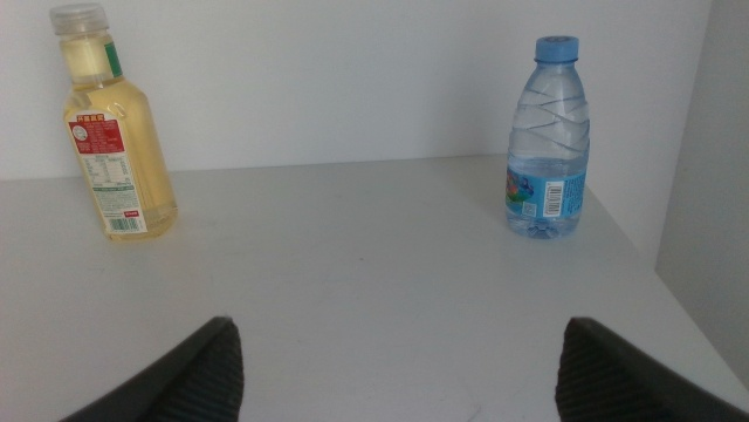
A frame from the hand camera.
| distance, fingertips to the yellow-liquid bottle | 41.4 cm |
